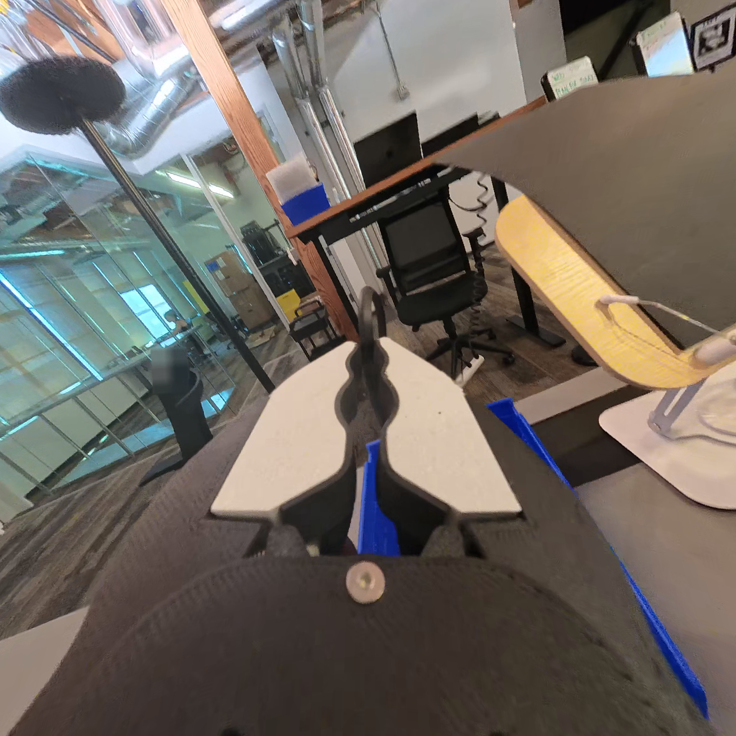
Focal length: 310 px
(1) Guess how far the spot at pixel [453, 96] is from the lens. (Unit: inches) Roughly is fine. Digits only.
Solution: 144
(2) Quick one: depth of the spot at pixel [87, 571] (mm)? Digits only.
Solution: 1991
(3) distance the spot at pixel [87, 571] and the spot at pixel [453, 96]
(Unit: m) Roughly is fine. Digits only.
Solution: 5.59
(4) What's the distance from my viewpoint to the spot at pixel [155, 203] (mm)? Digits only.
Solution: 4391
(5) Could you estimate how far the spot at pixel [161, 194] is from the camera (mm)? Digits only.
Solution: 4333
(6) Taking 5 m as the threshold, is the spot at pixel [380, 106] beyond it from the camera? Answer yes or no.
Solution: No.
